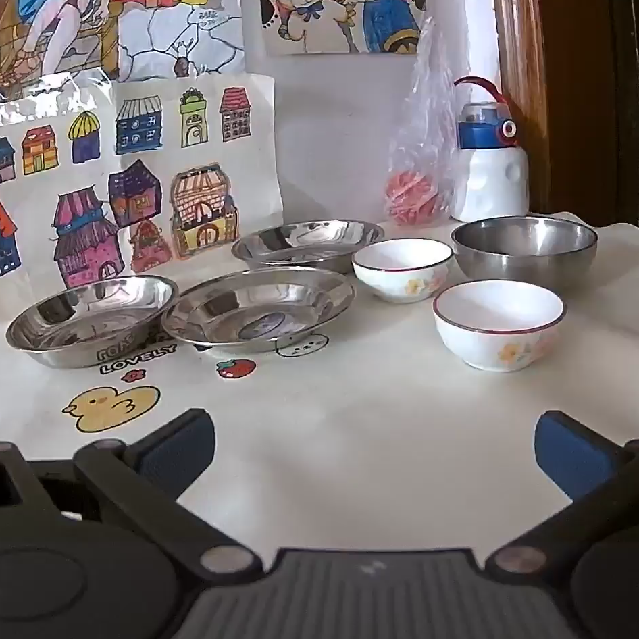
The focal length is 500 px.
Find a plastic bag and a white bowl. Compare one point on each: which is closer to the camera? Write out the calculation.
Plastic bag: at (423, 142), depth: about 59.9 cm
White bowl: at (513, 340), depth: about 29.0 cm
Depths: 29.0 < 59.9
Closer: white bowl
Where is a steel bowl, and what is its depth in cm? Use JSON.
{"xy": [78, 319], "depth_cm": 42.4}
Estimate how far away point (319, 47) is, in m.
0.599
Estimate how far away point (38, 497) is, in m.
0.060
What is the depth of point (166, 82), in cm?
50.3
